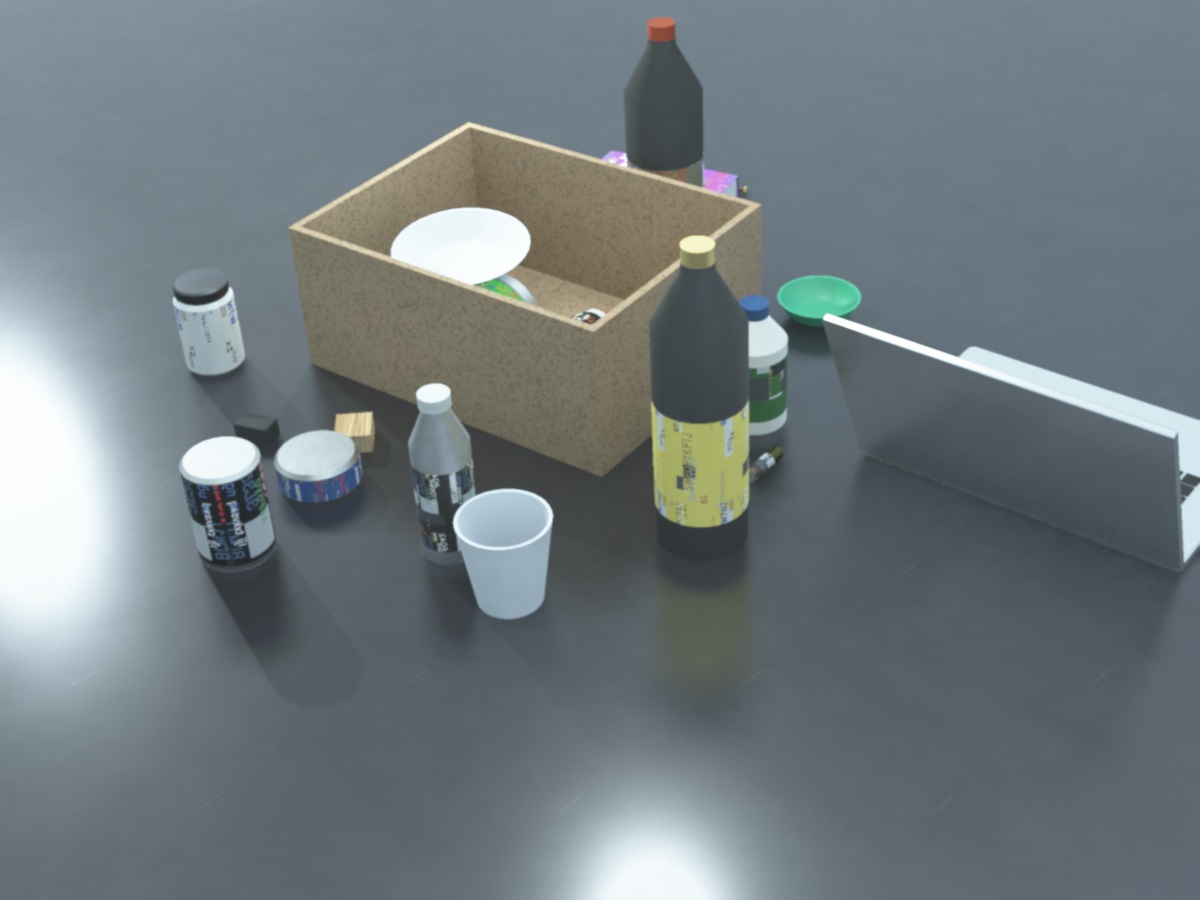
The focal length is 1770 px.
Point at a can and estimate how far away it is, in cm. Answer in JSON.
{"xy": [228, 504], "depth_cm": 162.3}
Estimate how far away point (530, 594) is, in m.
1.587
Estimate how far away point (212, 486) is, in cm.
160.9
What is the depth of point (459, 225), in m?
1.963
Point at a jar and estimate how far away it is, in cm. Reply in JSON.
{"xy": [208, 322], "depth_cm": 191.2}
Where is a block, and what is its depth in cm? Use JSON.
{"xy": [357, 429], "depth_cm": 182.1}
